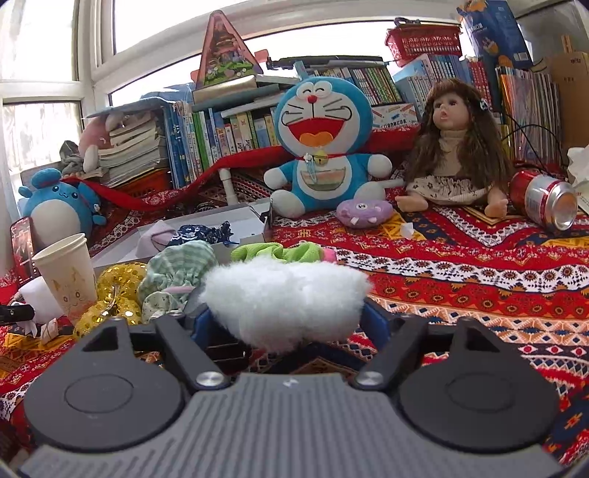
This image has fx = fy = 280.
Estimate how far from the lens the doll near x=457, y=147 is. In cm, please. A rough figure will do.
Estimated at 37cm.
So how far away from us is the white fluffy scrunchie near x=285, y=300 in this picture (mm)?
About 112mm.
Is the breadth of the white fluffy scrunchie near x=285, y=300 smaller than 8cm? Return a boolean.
True
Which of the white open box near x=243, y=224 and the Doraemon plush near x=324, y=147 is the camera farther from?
The white open box sits farther back.
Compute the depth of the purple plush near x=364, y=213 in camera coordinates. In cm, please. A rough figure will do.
Estimated at 36cm.
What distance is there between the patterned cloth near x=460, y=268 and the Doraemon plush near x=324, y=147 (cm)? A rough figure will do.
Best guess: 29cm.
